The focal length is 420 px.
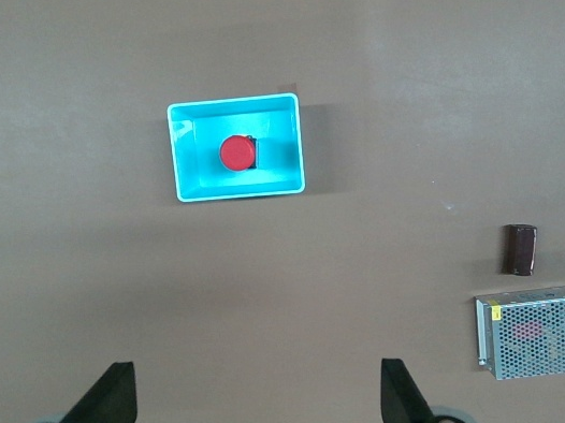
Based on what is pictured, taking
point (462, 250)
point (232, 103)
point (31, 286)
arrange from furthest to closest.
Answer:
point (31, 286)
point (462, 250)
point (232, 103)

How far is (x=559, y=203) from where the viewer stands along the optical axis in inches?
20.39

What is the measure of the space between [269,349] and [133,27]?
1.478 feet

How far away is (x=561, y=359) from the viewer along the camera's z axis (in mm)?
513

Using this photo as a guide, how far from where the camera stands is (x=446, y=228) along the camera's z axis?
0.530 metres

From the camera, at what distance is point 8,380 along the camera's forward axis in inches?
23.35

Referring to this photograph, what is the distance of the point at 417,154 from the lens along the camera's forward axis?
1.700 ft

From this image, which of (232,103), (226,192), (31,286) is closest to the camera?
(232,103)

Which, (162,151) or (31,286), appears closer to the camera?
(162,151)

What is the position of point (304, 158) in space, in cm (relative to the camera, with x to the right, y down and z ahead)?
(2.8, -6.7, 52.6)

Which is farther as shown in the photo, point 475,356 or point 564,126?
point 475,356

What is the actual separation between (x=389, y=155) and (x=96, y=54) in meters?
0.388

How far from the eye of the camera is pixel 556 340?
50.9 centimetres

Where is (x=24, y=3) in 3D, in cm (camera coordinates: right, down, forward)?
(-32.0, -25.8, 51.6)

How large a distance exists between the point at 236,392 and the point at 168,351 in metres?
0.111

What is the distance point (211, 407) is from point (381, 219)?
0.354m

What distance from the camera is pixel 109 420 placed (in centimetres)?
12.8

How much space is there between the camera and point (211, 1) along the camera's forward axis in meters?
0.504

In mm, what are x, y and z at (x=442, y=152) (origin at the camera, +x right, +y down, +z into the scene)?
(199, -73, 516)

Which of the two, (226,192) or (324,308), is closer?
(226,192)

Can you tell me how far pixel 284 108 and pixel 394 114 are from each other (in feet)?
0.449

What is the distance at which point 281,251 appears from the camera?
0.545 m

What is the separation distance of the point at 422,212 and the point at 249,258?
0.757 ft
